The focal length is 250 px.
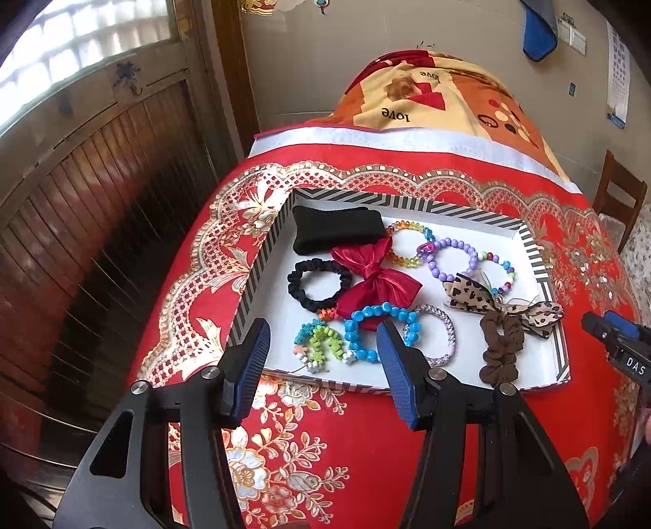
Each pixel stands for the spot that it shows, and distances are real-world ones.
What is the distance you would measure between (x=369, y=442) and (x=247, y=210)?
1.061 ft

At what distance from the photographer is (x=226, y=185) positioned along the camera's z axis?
0.371m

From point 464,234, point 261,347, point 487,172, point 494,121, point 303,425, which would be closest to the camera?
point 261,347

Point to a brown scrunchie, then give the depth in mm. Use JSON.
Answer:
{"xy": [501, 345], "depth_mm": 178}

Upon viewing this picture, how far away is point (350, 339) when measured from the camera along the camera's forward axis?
19.9 centimetres

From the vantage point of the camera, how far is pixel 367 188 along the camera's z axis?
33.1 centimetres

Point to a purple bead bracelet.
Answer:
(452,260)

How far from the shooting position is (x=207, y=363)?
0.213 meters

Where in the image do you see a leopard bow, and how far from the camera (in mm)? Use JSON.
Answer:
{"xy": [488, 300], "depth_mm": 214}

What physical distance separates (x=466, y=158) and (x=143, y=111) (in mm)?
554

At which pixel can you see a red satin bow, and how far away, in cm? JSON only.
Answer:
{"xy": [374, 277], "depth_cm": 23.9}

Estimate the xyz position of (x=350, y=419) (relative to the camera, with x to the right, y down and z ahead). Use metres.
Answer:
(0.024, 0.126, 0.178)

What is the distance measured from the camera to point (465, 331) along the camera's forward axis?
0.215 metres

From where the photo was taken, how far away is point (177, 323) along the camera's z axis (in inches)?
9.50

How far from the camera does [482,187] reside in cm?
31.6

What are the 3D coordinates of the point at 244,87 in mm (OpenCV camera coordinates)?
(-217, -499, 543)

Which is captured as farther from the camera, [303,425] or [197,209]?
[197,209]

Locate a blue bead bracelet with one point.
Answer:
(379, 333)

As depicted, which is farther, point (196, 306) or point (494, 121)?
point (494, 121)

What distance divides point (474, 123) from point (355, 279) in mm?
396

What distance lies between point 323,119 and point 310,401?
43.0 centimetres

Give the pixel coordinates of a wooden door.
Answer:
(81,183)

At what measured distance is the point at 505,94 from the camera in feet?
1.342
